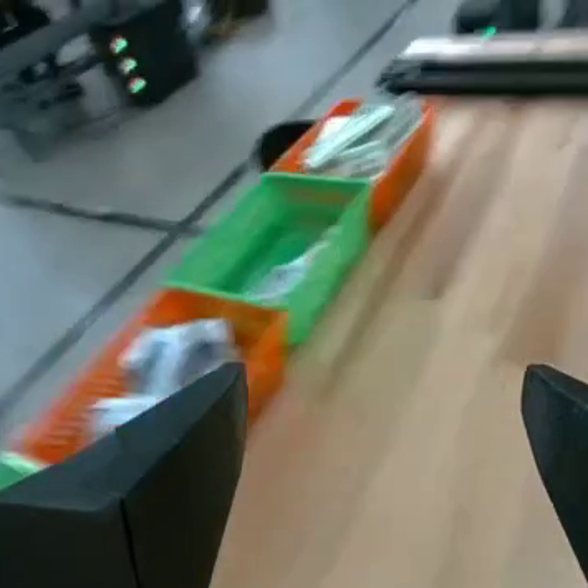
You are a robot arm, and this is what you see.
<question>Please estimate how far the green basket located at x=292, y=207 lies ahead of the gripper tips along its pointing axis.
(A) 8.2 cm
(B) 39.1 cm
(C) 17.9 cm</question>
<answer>B</answer>
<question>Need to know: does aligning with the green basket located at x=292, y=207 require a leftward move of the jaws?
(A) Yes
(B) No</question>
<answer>A</answer>
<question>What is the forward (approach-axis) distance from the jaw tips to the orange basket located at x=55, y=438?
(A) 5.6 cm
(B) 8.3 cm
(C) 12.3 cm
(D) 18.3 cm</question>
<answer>D</answer>
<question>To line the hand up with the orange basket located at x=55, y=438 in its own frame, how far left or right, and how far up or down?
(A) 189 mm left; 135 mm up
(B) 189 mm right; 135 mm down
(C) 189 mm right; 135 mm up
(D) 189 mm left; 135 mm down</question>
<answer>D</answer>
